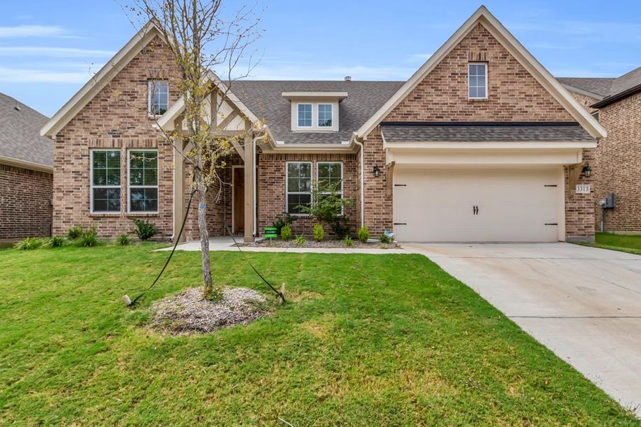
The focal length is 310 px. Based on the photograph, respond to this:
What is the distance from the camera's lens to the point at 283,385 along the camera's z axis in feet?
8.71

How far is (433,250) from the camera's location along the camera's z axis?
8.38 metres

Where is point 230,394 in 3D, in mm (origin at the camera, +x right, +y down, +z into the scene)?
(-738, 1497, 2571)

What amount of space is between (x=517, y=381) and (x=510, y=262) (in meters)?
4.94

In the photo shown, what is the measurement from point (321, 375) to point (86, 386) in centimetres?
202

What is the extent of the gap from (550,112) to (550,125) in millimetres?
446

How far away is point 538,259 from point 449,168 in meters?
3.90

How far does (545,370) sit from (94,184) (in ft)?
40.4

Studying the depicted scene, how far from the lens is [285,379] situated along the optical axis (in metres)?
2.72

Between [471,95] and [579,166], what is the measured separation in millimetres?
3866

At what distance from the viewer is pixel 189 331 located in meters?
3.55

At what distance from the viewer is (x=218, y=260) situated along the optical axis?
21.6 feet

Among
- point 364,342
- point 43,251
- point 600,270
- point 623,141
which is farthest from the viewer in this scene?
point 623,141

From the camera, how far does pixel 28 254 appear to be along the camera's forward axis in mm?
7518

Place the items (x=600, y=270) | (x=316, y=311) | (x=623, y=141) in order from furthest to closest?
(x=623, y=141) → (x=600, y=270) → (x=316, y=311)

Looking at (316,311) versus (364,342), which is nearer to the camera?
(364,342)

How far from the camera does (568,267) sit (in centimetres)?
651

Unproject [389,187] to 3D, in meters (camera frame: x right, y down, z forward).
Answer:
(2.14, -0.81, 9.78)

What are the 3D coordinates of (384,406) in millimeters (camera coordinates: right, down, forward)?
(504, 1509, 2415)

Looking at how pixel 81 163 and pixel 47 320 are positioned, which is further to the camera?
pixel 81 163

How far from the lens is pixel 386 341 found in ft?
10.8

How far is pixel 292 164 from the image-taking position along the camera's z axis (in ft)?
37.7

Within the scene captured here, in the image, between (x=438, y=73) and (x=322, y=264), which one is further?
(x=438, y=73)
